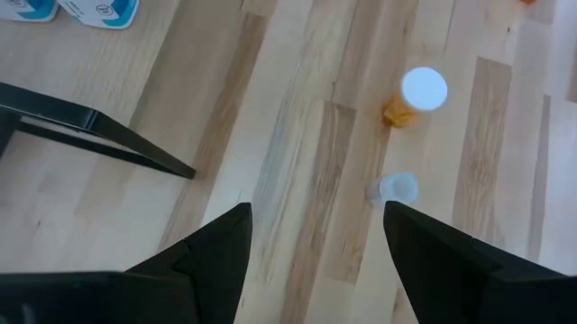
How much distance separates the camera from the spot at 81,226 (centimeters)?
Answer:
30.3
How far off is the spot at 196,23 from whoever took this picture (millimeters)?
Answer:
354
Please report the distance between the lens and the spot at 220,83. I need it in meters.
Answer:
0.341
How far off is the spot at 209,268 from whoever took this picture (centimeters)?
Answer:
6.6
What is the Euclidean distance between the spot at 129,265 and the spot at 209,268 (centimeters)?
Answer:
28.7
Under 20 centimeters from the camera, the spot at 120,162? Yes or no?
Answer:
no
